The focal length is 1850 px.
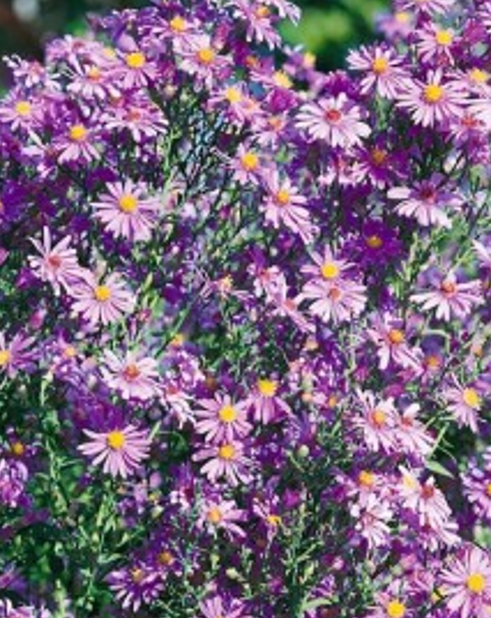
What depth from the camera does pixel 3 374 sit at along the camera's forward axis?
2571 millimetres

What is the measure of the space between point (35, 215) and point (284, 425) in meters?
0.47

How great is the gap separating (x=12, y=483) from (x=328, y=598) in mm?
451

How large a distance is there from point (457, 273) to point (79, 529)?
2.85ft

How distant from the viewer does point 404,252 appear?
2.59 metres

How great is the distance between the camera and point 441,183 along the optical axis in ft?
8.40

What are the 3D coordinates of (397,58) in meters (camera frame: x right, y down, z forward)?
(0.22, -0.36, 2.66)

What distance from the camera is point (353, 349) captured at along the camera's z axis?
2.48 metres

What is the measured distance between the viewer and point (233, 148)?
101 inches

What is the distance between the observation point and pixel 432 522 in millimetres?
2386

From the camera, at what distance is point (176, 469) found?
8.54 ft

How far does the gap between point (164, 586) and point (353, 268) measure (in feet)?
1.67

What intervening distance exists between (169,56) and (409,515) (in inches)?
28.1

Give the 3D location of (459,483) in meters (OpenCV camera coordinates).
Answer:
(0.33, 0.27, 2.84)

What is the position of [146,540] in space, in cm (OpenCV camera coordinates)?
(-13, 31, 250)

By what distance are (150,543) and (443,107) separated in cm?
70

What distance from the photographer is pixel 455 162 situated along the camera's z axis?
2.58 metres

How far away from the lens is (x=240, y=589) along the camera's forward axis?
2484mm
